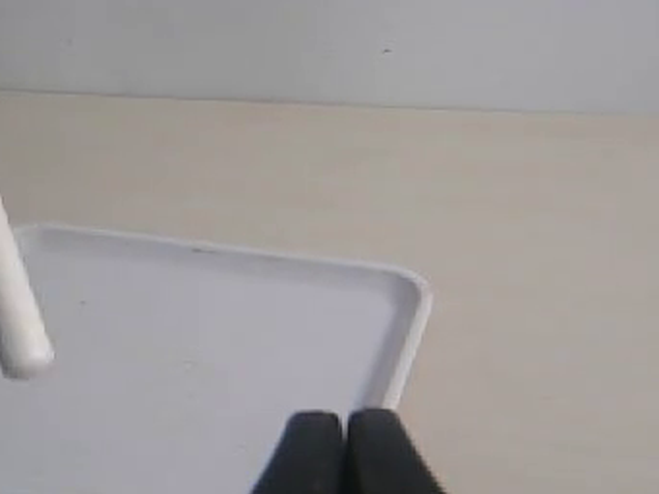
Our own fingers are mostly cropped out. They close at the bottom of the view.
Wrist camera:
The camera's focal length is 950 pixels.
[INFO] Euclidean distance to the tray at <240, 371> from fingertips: 32.2 cm.
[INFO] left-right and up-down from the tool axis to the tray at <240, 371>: 4.2 cm left, then 14.8 cm down.
